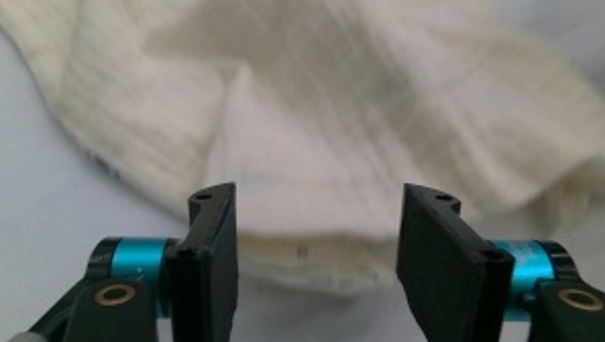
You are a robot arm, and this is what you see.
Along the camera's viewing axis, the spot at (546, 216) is 0.190 m out.
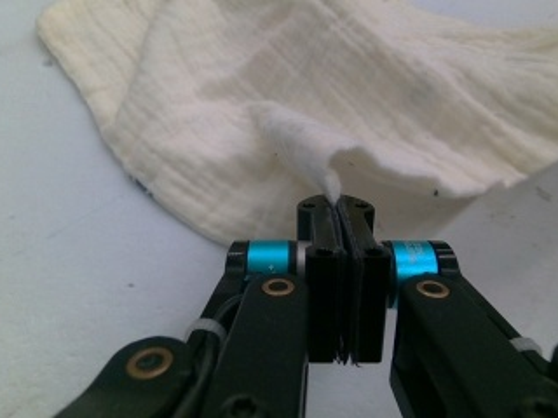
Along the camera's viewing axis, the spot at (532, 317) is 0.148 m out.
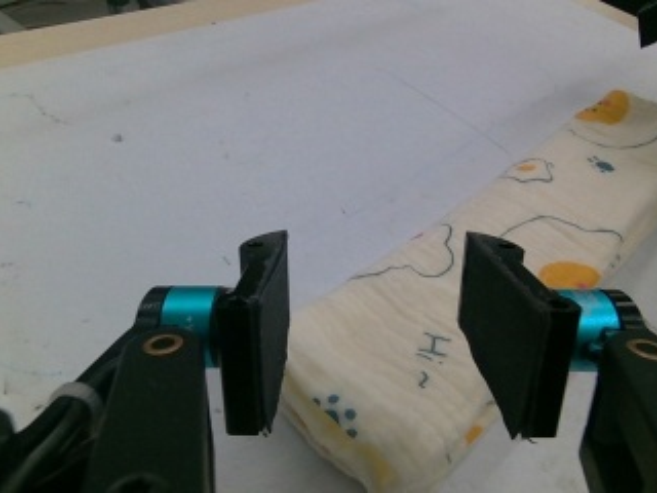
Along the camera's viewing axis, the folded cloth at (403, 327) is 0.159 m out.
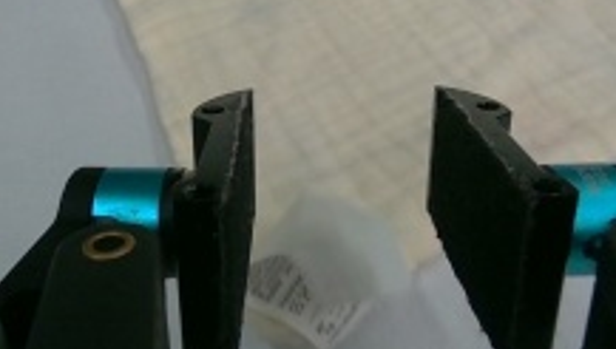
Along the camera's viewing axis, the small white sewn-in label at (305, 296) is 0.164 m out.
